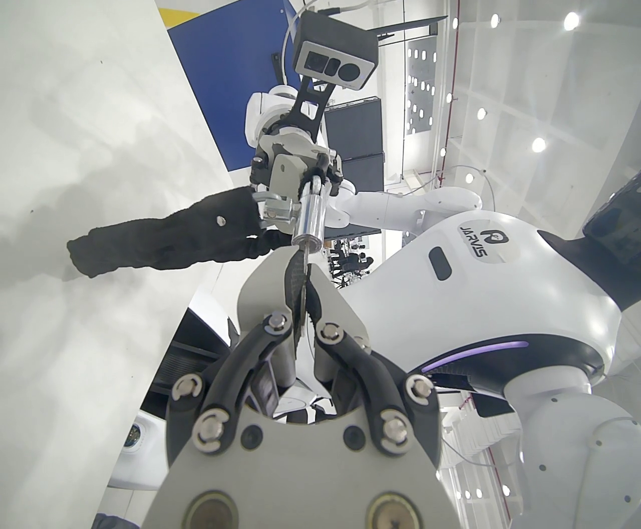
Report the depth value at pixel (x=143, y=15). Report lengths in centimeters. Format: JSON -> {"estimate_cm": 36.7}
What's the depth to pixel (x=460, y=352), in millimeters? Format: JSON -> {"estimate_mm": 312}
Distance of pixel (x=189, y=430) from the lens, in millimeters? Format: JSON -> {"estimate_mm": 63}
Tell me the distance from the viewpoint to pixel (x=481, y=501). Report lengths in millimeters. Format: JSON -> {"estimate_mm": 3890}
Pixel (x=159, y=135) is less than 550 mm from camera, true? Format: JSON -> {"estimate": true}
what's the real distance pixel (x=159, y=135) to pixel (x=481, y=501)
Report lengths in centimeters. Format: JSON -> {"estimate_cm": 661.6}
